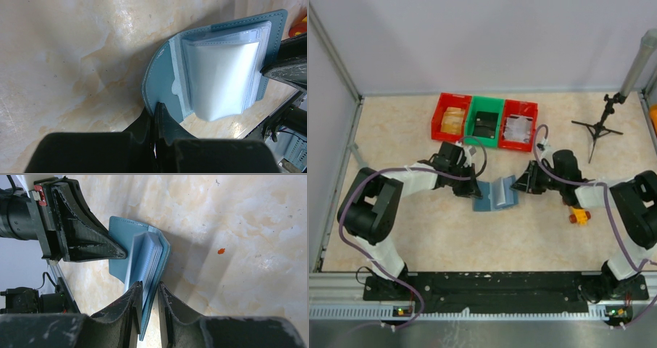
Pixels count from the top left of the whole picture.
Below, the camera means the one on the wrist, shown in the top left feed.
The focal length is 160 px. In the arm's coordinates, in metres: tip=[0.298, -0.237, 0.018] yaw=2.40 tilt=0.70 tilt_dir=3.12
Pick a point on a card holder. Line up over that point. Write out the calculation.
Card holder: at (162, 77)
Where the gripper would land: (152, 103)
Gap right in the picture ≈ 0.008 m
Gap up in the picture ≈ 0.029 m
Picture right, in the arm's axes = (cos(yaw), sin(yaw)) = (cos(2.40), sin(2.40)) = (-0.737, 0.675)
Picture up, in the arm's axes = (-sin(yaw), cos(yaw)) = (-0.675, -0.737)
Move = gap right * picture right + gap up * picture up = 0.008 * (-0.737, 0.675) + 0.029 * (-0.675, -0.737) = (-0.025, -0.016) m
Goal = tip + move = (0.298, -0.237) + (-0.025, -0.016) = (0.273, -0.253) m
Distance to move = sqrt((-0.025)^2 + (-0.016)^2) = 0.030 m
Lined up already (within 0.02 m)? 0.030 >= 0.02, so no
